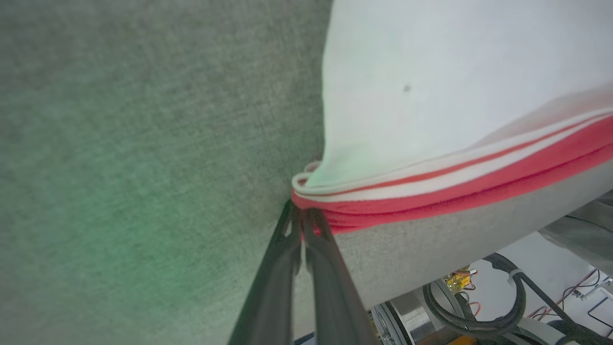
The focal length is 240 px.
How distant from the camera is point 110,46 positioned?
0.052m

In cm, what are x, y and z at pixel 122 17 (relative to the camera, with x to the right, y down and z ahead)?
(-4.0, -3.2, 4.9)

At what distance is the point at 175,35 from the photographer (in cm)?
5.4

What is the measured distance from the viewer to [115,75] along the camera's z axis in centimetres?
5.5

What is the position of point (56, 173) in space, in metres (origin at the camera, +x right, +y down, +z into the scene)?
(-0.070, 0.002, 0.062)

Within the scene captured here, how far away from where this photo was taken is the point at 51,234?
0.071 m

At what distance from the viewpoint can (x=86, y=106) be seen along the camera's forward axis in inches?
2.24

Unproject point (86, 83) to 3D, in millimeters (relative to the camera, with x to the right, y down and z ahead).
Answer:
(-53, -20, 54)

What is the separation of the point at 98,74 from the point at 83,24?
11 mm

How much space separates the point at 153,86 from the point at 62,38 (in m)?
0.020

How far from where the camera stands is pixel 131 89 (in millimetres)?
58

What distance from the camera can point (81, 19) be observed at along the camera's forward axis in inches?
1.86

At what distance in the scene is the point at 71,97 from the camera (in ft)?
0.180

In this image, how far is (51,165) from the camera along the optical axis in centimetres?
6.1
